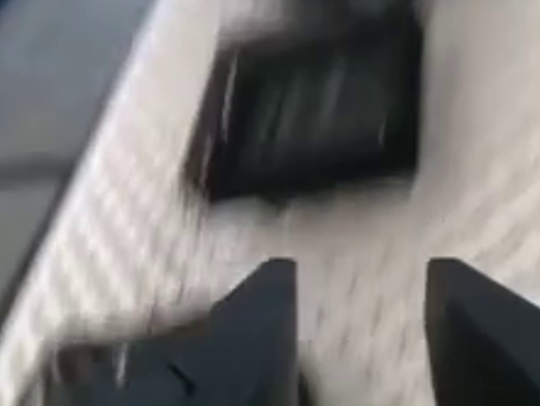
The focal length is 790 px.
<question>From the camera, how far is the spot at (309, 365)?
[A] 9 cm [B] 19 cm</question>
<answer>[B]</answer>
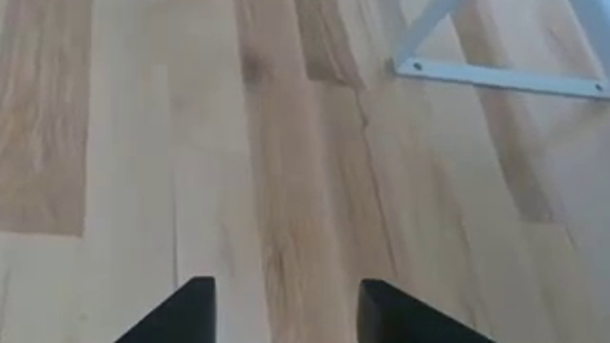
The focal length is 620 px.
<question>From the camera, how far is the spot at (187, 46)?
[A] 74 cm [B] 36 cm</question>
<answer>[B]</answer>
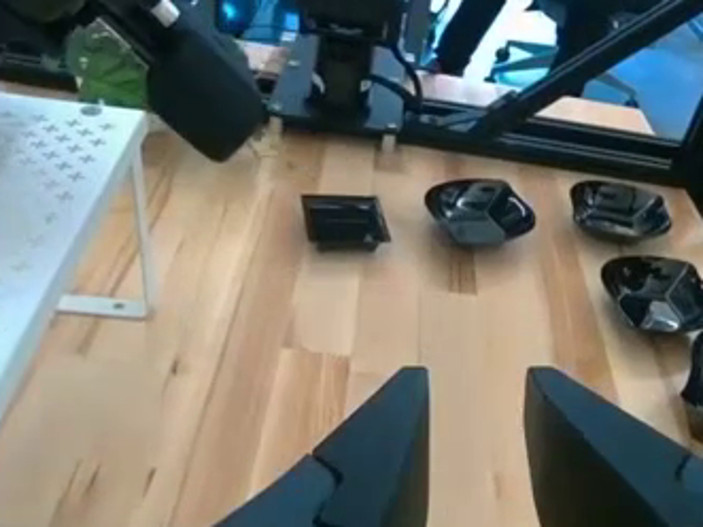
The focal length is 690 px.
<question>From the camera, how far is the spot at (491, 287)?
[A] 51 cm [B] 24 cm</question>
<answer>[A]</answer>
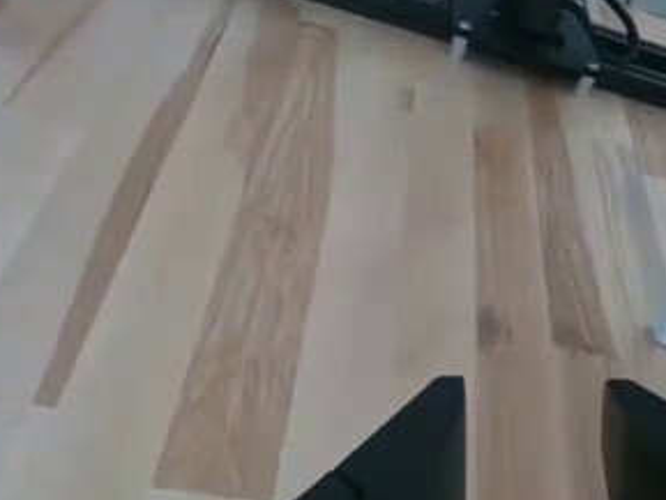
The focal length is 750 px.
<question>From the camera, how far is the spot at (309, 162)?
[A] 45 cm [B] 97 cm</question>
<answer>[A]</answer>
